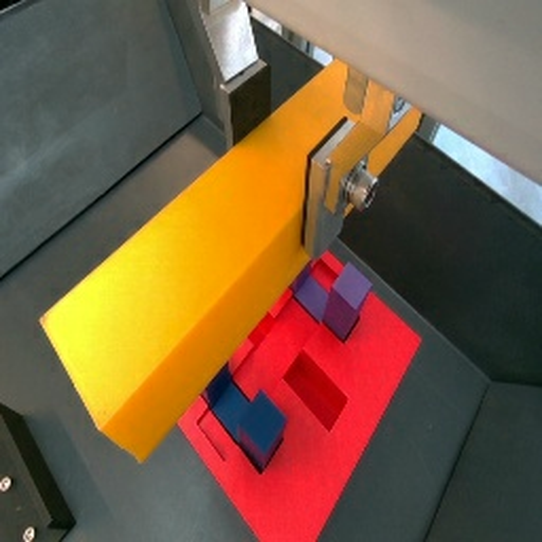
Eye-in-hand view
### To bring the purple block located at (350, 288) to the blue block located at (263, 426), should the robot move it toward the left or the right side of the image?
Left

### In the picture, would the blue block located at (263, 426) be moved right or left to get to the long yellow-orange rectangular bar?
Left

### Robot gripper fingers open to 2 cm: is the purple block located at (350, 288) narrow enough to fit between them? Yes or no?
No

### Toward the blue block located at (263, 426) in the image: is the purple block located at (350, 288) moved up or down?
Down

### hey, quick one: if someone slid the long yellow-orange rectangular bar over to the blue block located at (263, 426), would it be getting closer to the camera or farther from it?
Farther

